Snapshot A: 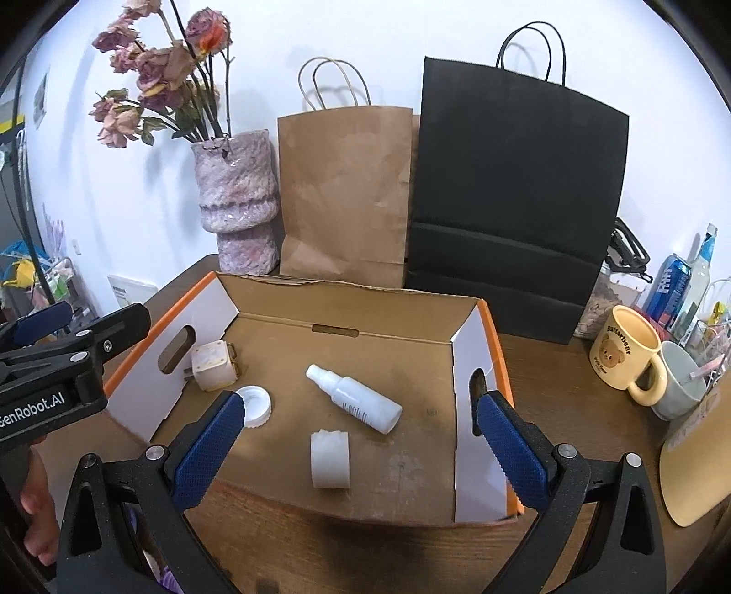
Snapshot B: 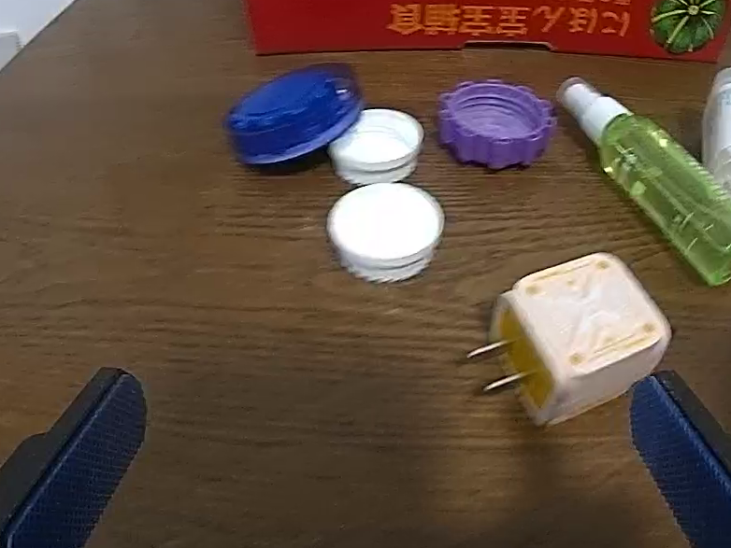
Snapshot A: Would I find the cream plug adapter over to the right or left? Left
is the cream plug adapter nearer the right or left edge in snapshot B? Right
